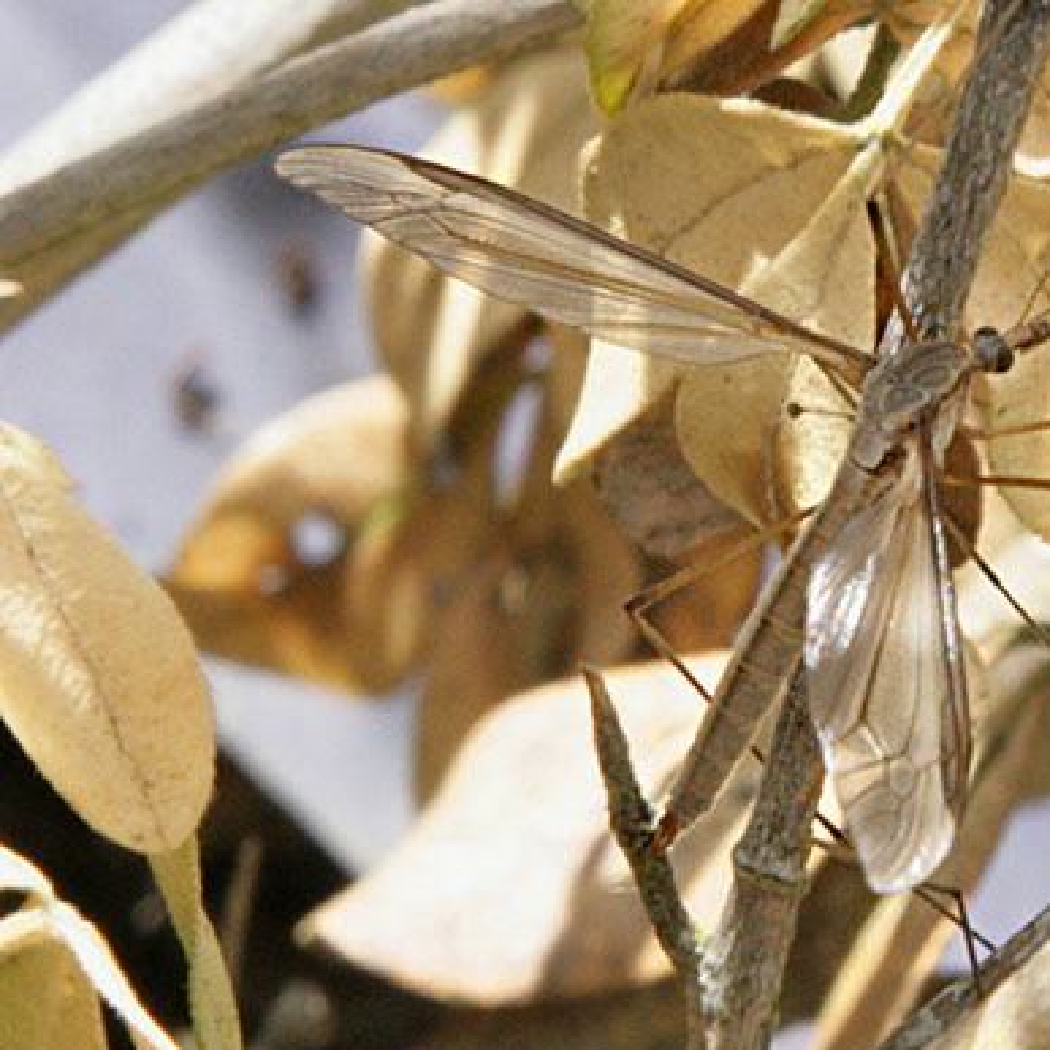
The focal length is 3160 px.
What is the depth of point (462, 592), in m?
0.156
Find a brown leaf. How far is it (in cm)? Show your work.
Position in the image: (535, 856)
Endpoints: (373, 969), (720, 671)
Apparent size = sqrt((720 - 373)^2 + (969 - 671)^2) = 457 px
True size ≈ 1.9 cm
Depth = focal length * true size / apparent size = 3160 * 1.9 / 457 = 13.1 cm
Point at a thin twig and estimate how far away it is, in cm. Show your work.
Position in the image: (638, 834)
Endpoints: (584, 668), (693, 988)
Apparent size = sqrt((693 - 584)^2 + (988 - 668)^2) = 338 px
True size ≈ 1.1 cm
Depth = focal length * true size / apparent size = 3160 * 1.1 / 338 = 10.3 cm
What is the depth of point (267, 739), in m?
0.163
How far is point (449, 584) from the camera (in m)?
0.156
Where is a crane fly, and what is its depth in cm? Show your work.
Position in the image: (831, 565)
Endpoints: (359, 147), (967, 777)
Apparent size = sqrt((967 - 359)^2 + (777 - 147)^2) = 876 px
True size ≈ 2.9 cm
Depth = focal length * true size / apparent size = 3160 * 2.9 / 876 = 10.5 cm
